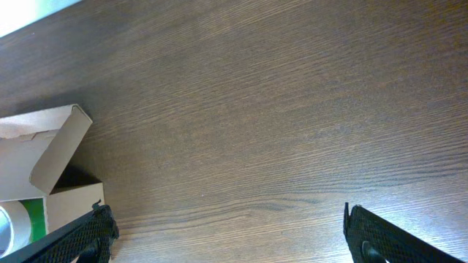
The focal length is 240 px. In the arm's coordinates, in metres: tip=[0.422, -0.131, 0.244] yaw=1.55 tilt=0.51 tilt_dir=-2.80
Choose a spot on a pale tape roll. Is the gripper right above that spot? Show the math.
Pale tape roll: pixel (15, 221)
Where the gripper would land: (266, 162)
Offset right in the image ≈ -0.360 m
Offset up in the image ≈ -0.091 m
Image right, in the arm's axes = (cos(yaw), sin(yaw)) = (cos(1.55), sin(1.55)) = (0.021, 1.000)
Image up, in the arm's axes = (-sin(yaw), cos(yaw)) = (-1.000, 0.021)
Move = offset right · image right + offset up · image up = -0.360 · (0.021, 1.000) + (-0.091) · (-1.000, 0.021) = (0.083, -0.362) m
Goal = tip + move = (0.422, -0.131) + (0.083, -0.362) = (0.505, -0.493) m
Length of the move = √(0.083² + (-0.362)²) = 0.371 m
Lined up (within 0.02 m)? 0.371 ≥ 0.02, so no
